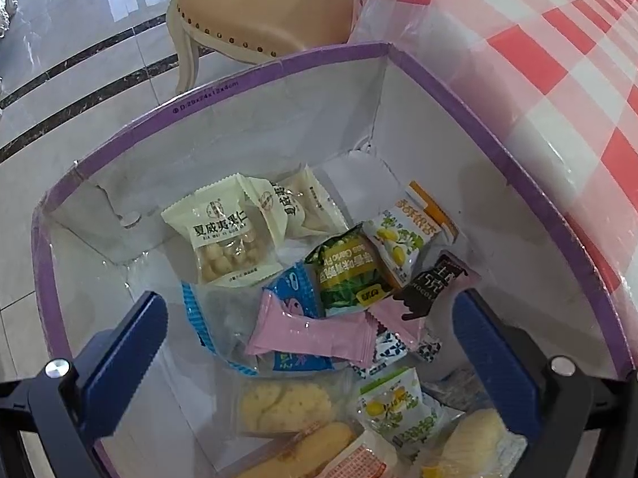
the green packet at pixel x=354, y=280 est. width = 46 mm
